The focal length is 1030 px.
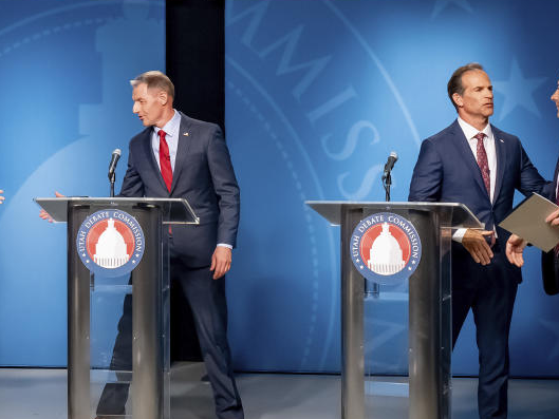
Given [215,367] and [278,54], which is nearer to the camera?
[215,367]

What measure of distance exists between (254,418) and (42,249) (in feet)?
6.56

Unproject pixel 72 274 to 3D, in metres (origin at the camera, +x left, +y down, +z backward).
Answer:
(0.86, 0.27, -4.22)

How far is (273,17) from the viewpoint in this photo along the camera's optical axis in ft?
21.4

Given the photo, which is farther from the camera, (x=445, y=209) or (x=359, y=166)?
(x=359, y=166)

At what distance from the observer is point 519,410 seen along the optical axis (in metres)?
5.72

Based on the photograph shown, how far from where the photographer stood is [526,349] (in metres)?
6.58

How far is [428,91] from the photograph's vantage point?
6.54 metres

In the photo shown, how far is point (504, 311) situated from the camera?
478 centimetres

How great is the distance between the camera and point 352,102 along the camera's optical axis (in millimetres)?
6551

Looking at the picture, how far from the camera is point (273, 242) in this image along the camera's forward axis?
259 inches

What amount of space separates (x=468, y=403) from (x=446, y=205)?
204 centimetres

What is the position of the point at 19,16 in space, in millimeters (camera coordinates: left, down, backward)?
(1681, -1253, -6525)

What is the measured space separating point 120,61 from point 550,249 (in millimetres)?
3245

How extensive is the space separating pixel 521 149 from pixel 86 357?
89.9 inches

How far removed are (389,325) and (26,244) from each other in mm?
3219

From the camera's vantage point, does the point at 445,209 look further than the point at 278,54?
No

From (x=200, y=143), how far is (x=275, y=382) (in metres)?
1.99

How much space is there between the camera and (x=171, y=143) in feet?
16.5

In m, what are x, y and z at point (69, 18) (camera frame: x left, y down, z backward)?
(1.35, -1.23, -6.52)

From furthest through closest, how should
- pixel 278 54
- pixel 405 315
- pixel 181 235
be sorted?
pixel 278 54 → pixel 181 235 → pixel 405 315

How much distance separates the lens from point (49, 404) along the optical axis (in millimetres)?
5579

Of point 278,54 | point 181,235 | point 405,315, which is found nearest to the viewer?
point 405,315
